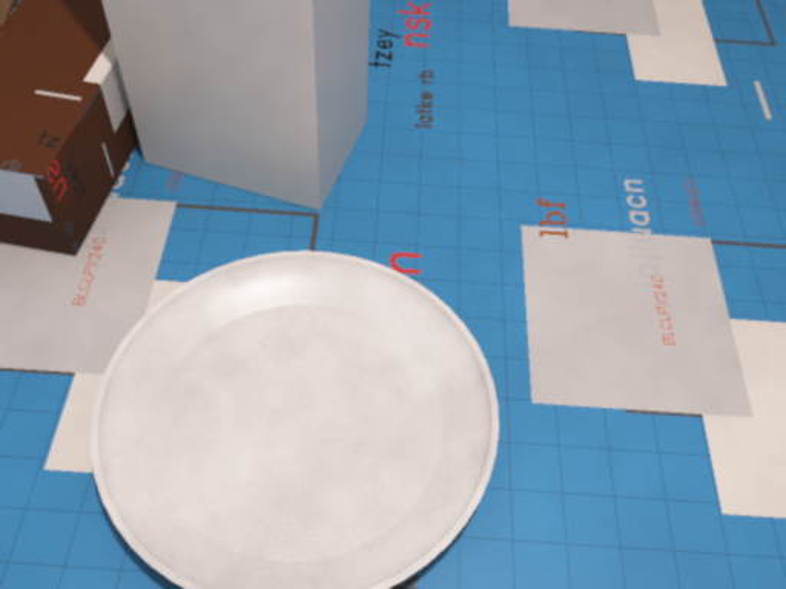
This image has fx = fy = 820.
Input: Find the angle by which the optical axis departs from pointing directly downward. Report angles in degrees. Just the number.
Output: 37
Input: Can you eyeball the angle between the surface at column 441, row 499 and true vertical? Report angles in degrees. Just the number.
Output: 65
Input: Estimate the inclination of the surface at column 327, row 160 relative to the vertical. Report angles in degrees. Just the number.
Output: 0
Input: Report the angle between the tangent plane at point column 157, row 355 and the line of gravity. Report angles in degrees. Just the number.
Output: 64
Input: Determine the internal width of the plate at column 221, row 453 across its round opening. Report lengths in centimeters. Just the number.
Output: 15
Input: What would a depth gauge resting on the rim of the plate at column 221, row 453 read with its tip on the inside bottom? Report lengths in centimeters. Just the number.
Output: 1
